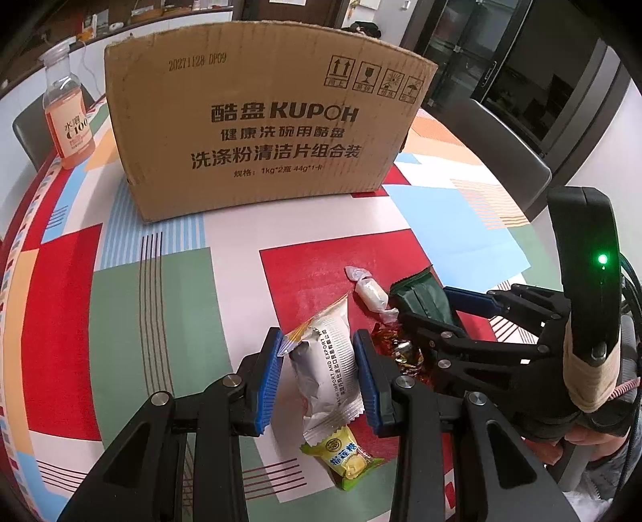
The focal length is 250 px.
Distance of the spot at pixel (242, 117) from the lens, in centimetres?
12.8 cm

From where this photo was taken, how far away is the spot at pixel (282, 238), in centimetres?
19.5 cm

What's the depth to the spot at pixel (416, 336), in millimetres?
152 mm

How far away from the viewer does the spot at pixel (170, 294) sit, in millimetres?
151 mm

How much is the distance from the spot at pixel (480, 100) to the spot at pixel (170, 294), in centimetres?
169.6 cm

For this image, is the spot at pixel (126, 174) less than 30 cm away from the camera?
yes

